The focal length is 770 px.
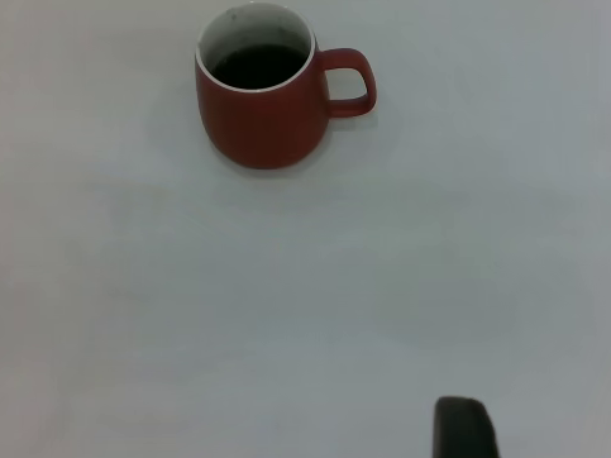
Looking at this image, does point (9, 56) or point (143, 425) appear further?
point (9, 56)

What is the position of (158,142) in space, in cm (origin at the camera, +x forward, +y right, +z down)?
(59.2, -11.2, -6.6)

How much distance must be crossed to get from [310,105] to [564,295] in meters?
0.218

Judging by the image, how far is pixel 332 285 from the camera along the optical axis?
52.8 centimetres

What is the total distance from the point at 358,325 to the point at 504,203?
0.473 ft

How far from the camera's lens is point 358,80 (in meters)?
0.617

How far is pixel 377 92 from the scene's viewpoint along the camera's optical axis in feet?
2.003

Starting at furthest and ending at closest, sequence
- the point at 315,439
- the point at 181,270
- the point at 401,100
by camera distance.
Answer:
the point at 401,100 → the point at 181,270 → the point at 315,439

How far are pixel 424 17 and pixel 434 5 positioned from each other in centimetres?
1.6

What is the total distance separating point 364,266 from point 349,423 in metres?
0.111

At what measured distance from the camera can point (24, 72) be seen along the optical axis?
2.067ft

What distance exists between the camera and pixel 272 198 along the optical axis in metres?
0.564

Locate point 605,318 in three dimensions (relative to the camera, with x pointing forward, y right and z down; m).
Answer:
(0.509, 0.200, 0.060)

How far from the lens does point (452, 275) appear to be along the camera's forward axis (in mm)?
529

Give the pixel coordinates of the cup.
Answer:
(257, 87)

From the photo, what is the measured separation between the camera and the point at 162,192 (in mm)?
569

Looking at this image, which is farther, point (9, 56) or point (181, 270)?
point (9, 56)

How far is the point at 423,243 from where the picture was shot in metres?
0.542
